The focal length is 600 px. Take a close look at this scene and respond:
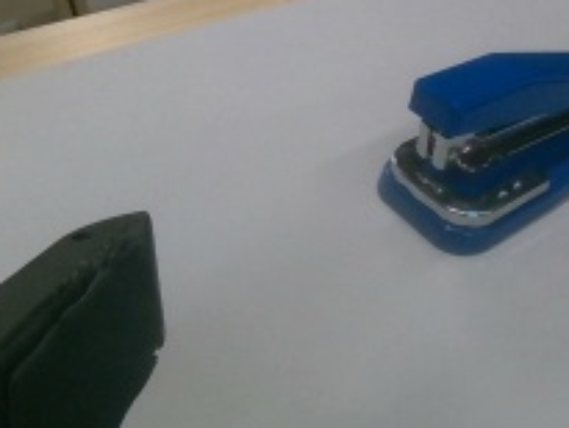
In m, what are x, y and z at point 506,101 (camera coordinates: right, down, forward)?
(0.080, -0.040, 0.206)

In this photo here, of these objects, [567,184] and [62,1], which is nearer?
[567,184]

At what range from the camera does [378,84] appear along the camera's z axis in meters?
0.312

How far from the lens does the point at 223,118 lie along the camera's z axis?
0.973ft

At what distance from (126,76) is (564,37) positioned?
25.3 cm

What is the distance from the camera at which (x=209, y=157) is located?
0.275m

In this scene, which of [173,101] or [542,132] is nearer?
[542,132]

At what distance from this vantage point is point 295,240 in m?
0.233

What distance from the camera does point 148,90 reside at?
318mm

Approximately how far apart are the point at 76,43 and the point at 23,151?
14.3cm

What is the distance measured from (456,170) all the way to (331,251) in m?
0.057

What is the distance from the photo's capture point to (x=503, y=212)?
0.219m

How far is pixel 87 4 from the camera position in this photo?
4.691ft

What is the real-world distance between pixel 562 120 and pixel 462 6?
165 millimetres

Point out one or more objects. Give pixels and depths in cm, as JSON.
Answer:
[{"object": "blue stapler", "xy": [514, 143], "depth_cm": 22.8}]

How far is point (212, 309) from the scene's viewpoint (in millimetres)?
212

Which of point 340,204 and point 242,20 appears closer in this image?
point 340,204

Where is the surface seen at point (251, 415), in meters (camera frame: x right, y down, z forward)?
(-0.009, 0.059, 0.183)
